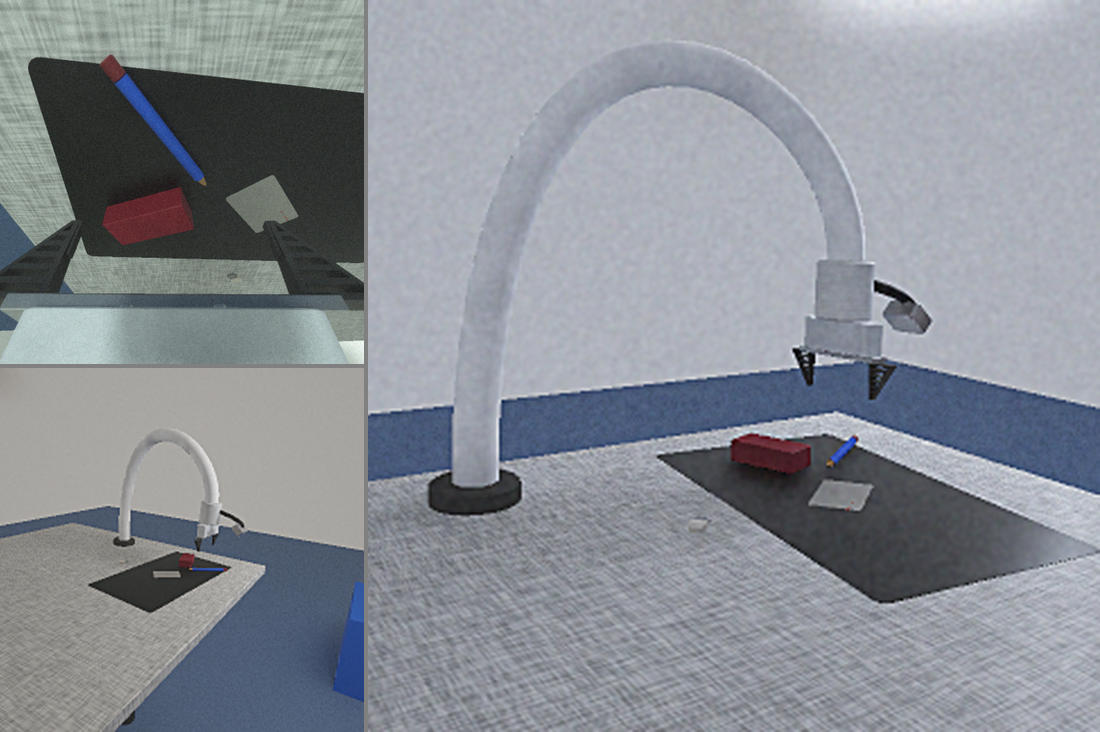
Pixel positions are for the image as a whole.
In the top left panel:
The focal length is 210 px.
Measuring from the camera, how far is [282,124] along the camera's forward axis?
17.5cm

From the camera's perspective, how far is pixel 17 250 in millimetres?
1969

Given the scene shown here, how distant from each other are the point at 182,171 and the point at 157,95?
74 mm

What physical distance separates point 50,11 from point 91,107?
0.056m

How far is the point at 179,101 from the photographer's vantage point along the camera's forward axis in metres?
0.155

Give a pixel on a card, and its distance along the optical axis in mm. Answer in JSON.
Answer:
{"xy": [262, 203], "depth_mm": 240}

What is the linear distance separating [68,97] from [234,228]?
0.744 ft

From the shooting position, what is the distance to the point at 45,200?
21.6 centimetres

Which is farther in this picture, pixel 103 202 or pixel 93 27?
pixel 103 202

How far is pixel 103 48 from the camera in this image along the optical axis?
130 millimetres

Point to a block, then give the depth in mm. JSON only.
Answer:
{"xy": [149, 217], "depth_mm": 204}

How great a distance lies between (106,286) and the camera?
37.3cm

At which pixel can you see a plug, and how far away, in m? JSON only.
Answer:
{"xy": [234, 278], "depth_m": 0.361}

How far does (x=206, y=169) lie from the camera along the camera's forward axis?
7.96 inches

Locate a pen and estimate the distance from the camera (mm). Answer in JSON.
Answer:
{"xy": [150, 116], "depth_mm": 151}

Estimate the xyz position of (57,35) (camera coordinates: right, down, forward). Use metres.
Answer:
(-0.075, -0.088, 0.123)

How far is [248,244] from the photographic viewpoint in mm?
298

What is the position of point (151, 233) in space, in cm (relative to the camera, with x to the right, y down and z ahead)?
(-3.2, 5.4, 22.3)

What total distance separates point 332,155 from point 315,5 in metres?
0.123

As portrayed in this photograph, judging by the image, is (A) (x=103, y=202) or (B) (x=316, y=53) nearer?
(B) (x=316, y=53)
